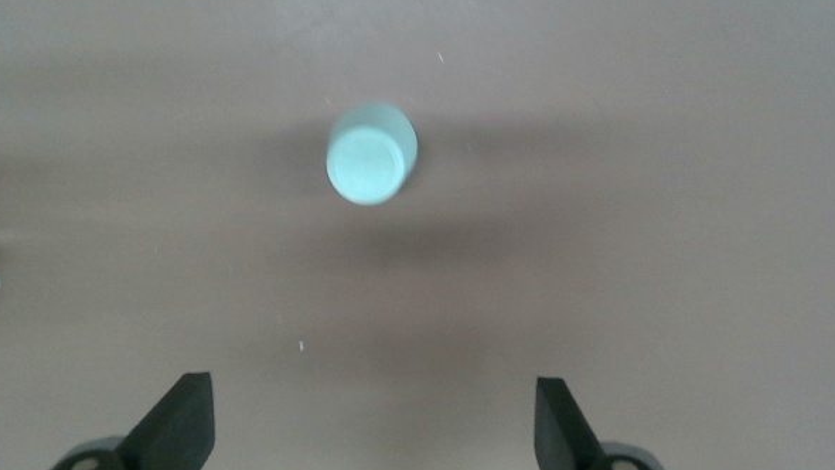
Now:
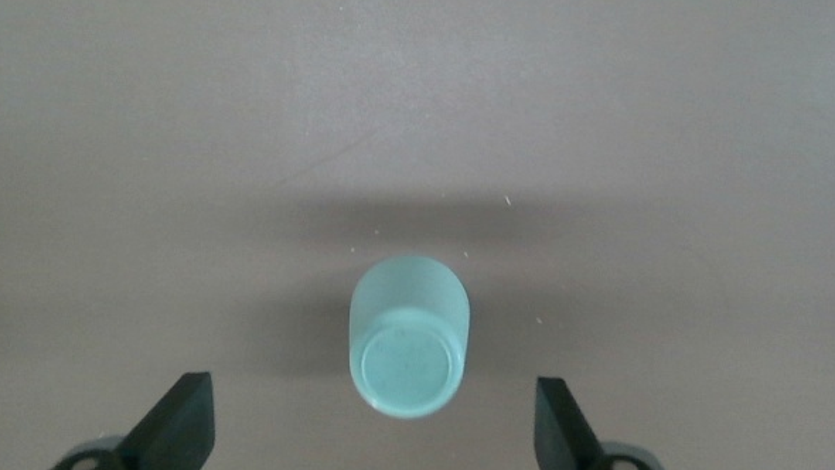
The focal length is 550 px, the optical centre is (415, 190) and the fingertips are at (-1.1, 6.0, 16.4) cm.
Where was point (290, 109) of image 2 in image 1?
out of view
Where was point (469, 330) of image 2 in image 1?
[417, 157]
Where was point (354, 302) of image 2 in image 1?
[330, 137]
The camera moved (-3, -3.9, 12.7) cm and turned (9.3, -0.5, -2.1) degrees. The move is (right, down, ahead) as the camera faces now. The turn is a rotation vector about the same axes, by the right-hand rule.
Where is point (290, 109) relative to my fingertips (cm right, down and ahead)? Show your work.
In image 1: out of view, so can't triangulate
Depth ≈ 33.6 cm
Right of the camera = (x - centre x) * depth / focal length = (290 - 415) * 33.6 / 550 = -7.6 cm
Down from the camera = (y - centre y) * depth / focal length = (109 - 190) * 33.6 / 550 = -4.9 cm
Offset = (right, down, depth) - fingertips = (-7.6, -4.9, 33.6) - (-1.1, 6.0, 16.4) = (-6.5, -10.9, 17.2) cm
Between the fingers? no
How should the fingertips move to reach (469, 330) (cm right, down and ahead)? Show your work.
In image 1: (417, 157)
Lens distortion: small
With the camera's turn undone = (417, 157) rotated by (-9.3, 0.5, 2.1) degrees = (421, 247)
Disparity in y = 247 - 330 = -83 px
Pixels from centre = 247 - 190 = 57 px
Depth = (focal length * move down - pixels from centre * move ahead) / disparity = (550 * (-3.9) - 57 * 12.7) / (-83) = (-2145 - 723.9) / (-83) = -2868.9 / (-83) = 34.6 cm
Right of the camera = (x - centre x) * depth / focal length = (469 - 415) * 34.6 / 550 = 3.4 cm
Down from the camera = (y - centre y) * depth / focal length = (330 - 190) * 34.6 / 550 = 8.8 cm
Offset = (right, down, depth) - fingertips = (3.4, 8.8, 34.6) - (-1.1, 6.0, 16.4) = (4.5, 2.8, 18.2) cm
Between the fingers? no
